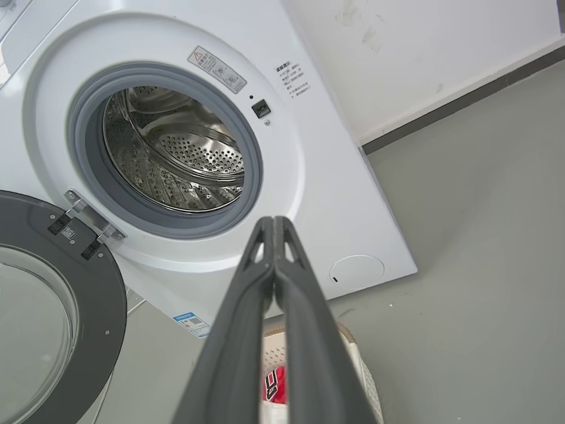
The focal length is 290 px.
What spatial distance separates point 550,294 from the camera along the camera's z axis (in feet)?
1.652

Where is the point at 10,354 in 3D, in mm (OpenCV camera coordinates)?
(-457, 241, 451)

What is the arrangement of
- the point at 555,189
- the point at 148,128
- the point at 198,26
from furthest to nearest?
the point at 148,128
the point at 555,189
the point at 198,26

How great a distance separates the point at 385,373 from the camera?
55.4 centimetres

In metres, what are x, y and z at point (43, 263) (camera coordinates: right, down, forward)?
(-0.422, 0.091, 0.484)

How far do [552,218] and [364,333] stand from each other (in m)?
0.447

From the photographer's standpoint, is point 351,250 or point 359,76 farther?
point 359,76

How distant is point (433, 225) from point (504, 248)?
159 mm

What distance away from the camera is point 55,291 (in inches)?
19.41

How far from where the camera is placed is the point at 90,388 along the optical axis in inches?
20.79

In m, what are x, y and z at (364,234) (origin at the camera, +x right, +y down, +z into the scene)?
(0.154, 0.041, 0.563)

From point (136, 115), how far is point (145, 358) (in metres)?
0.797

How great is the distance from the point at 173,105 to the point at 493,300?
88.7 centimetres

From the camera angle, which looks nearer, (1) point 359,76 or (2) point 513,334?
(2) point 513,334

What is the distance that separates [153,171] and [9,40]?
0.513 m

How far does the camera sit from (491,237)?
635 mm

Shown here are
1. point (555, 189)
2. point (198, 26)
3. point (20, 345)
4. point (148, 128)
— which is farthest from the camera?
point (148, 128)

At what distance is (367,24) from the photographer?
33.88 inches

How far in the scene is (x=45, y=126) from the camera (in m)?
0.468

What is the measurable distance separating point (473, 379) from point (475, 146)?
641 mm

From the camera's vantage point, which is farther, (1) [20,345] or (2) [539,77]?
(2) [539,77]

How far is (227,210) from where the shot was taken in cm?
58.3

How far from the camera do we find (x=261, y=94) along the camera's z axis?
424 mm
